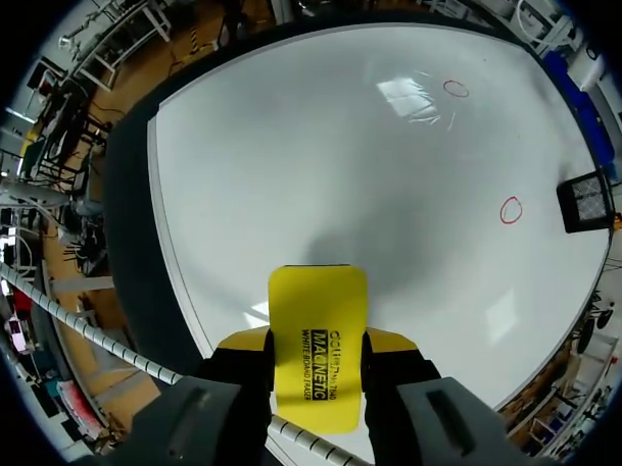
ok so the surface at <232, 274> and the surface at <360, 308>, which one is further away from the camera in this shot
[1] the surface at <232, 274>
[2] the surface at <360, 308>
Answer: 1
For this image, determine the depth of the surface at <421, 261>.
[1] 16 cm
[2] 29 cm
Answer: 1
What is the direct line distance between the surface at <185, 275> and the surface at <457, 206>?
[1] 13 cm
[2] 27 cm
Answer: 2
From this vantage point, how far off is the surface at <468, 118>?
[1] 10 cm
[2] 17 cm
[3] 29 cm
Answer: 2
Between the surface at <185, 275> and the surface at <356, 325>, what's closest to the camera?
[1] the surface at <185, 275>
[2] the surface at <356, 325>
Answer: 2
